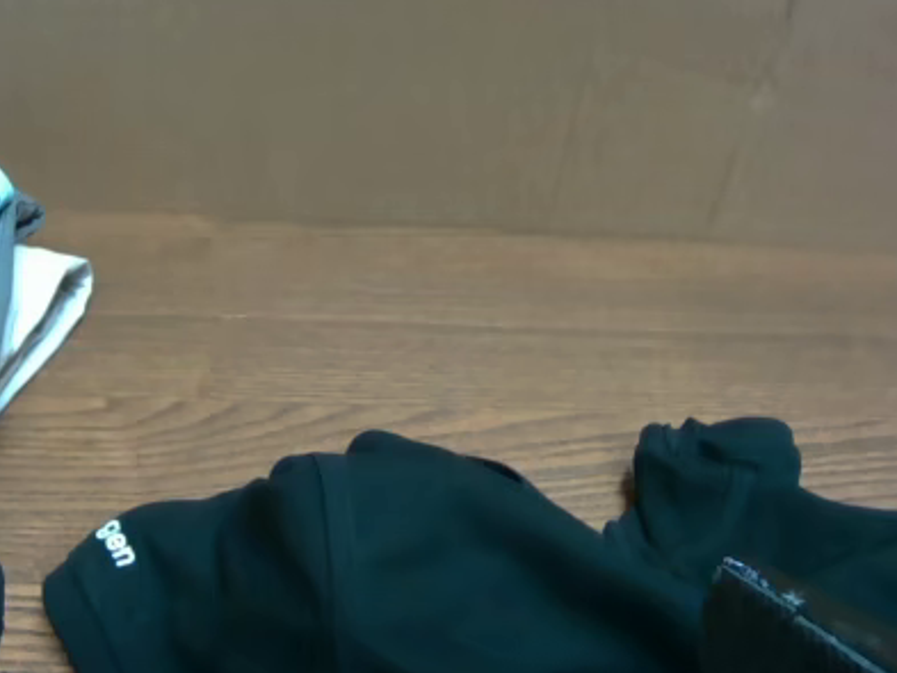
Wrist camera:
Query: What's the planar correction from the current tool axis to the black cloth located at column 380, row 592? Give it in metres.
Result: 0.007 m right / 0.091 m down.
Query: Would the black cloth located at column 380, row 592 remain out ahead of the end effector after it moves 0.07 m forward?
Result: Yes.
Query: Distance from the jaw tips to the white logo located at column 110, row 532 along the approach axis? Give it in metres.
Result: 0.144 m.
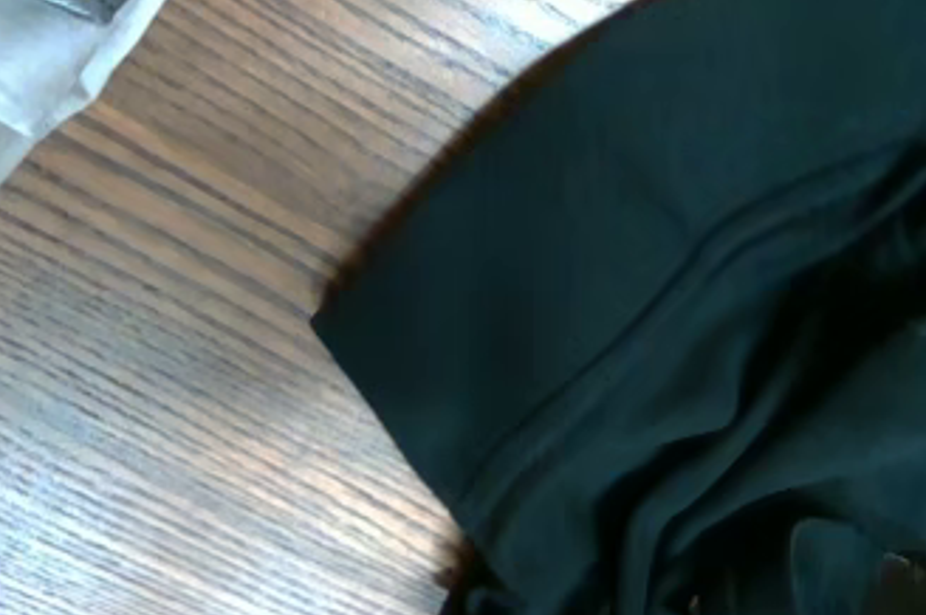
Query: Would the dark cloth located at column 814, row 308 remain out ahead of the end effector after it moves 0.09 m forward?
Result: Yes.
